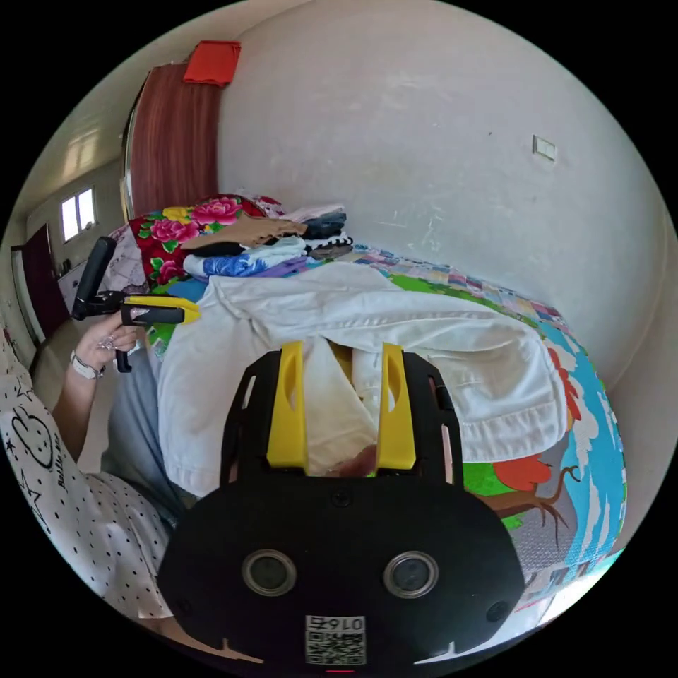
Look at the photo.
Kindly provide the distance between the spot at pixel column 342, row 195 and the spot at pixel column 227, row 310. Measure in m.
About 1.072 m
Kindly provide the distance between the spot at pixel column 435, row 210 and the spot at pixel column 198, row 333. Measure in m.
About 1.203 m
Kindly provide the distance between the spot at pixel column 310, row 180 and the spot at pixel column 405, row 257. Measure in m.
About 0.802 m
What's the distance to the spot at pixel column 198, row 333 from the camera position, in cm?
About 36.8 cm
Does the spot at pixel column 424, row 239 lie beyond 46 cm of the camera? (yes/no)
Yes
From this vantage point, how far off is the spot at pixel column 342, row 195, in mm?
About 1032 mm
